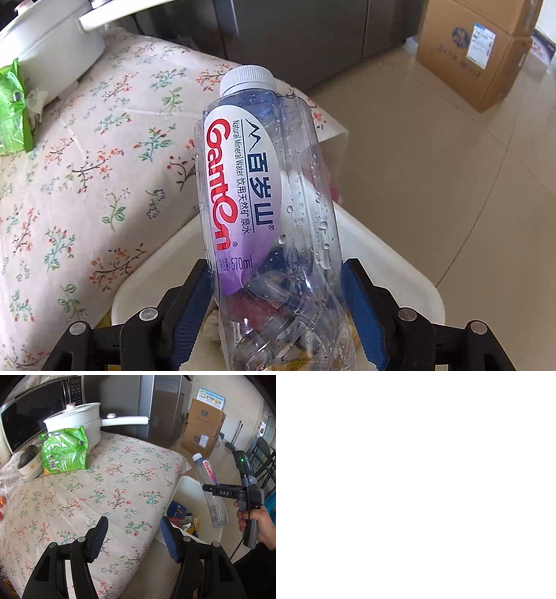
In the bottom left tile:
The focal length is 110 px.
Depth of the grey fridge near (164, 406) from the viewer? A rough figure will do.
477 mm

Which is the more faraway one, the white trash bin near (188, 487) or the floral tablecloth near (103, 487)?
The white trash bin

The green snack bag near (65, 452) closer than the surface at (181, 525)? Reply YES or NO.
YES

